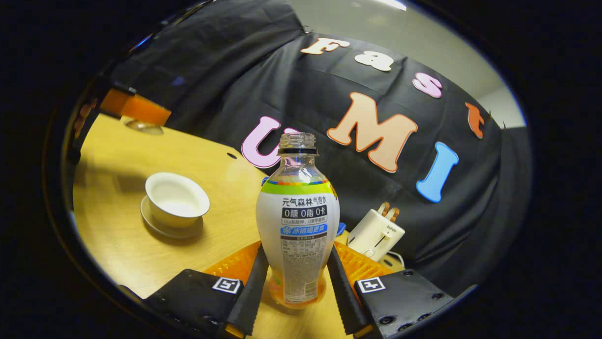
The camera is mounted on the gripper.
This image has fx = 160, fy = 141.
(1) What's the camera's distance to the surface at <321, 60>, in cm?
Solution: around 80 cm
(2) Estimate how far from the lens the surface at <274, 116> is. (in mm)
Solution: around 852 mm
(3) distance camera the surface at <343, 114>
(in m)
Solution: around 0.72 m
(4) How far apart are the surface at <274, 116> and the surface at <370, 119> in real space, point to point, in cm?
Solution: around 53 cm
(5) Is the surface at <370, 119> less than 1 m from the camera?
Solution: yes
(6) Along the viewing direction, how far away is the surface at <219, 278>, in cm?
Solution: around 6 cm
